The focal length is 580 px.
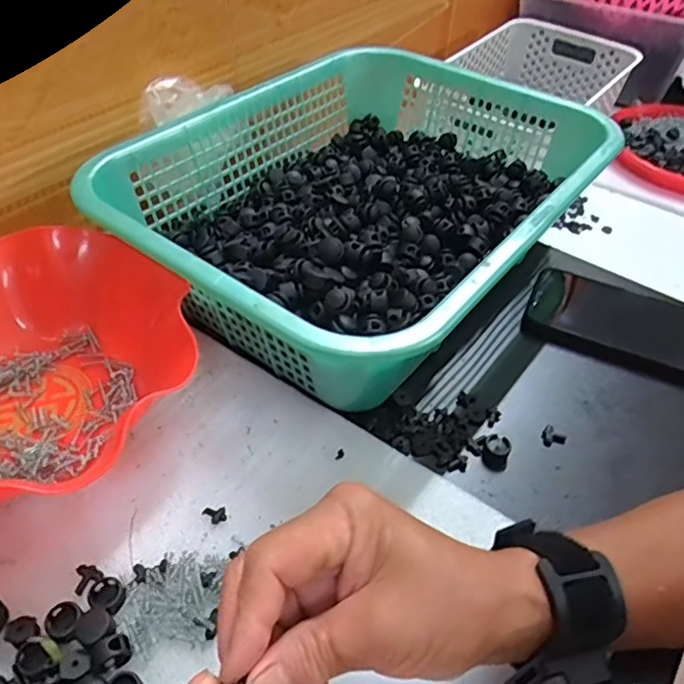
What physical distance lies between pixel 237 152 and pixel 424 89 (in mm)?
206

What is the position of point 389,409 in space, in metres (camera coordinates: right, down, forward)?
(0.032, 0.046, 0.393)

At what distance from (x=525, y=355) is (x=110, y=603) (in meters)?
0.327

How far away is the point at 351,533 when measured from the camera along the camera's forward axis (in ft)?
0.721

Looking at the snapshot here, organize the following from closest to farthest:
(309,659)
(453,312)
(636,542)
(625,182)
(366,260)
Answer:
(309,659)
(636,542)
(453,312)
(366,260)
(625,182)

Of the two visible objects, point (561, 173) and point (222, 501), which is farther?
point (561, 173)

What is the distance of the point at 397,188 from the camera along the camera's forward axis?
50.1 centimetres

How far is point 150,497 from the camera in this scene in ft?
1.113

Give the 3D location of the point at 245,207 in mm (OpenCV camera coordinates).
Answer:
(-85, -119, 511)

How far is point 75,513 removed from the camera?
33.4cm

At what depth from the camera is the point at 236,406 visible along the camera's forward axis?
38.7cm

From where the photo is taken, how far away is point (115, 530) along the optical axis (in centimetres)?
32.5

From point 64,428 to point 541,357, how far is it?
340 mm

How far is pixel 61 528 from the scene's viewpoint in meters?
0.328

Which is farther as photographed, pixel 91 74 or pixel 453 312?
pixel 91 74

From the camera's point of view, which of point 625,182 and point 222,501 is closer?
point 222,501

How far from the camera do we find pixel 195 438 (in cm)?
36.9

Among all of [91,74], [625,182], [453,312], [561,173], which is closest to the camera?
[453,312]

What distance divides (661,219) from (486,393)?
0.532m

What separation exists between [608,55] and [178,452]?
2.630ft

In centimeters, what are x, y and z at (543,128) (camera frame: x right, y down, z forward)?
(18.5, -19.6, 53.3)

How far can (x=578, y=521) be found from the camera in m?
0.353

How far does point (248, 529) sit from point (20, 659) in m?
0.120
